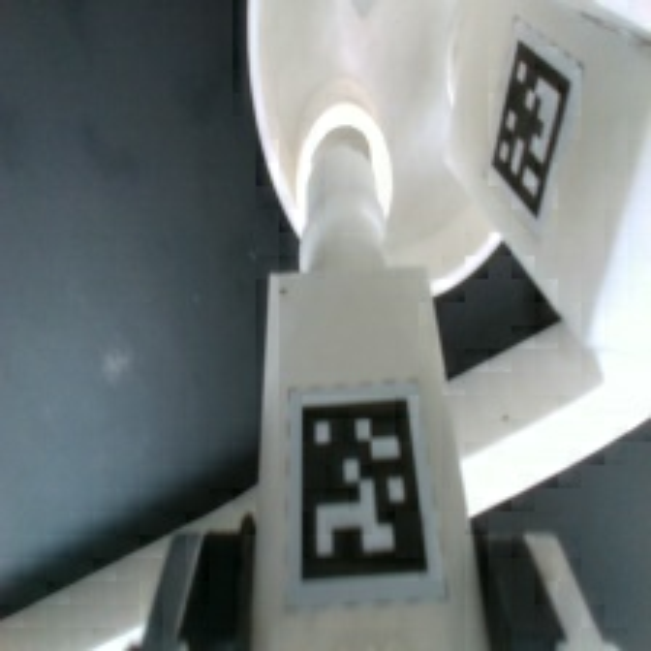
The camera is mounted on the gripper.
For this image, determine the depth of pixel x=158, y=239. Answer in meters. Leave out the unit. 0.193
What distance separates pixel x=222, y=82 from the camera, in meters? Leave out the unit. 0.175
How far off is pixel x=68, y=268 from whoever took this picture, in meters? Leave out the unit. 0.194
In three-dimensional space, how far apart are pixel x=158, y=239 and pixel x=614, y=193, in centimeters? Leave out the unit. 16.3
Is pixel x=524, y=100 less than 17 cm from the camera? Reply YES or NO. YES.
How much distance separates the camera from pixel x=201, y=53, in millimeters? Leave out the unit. 171
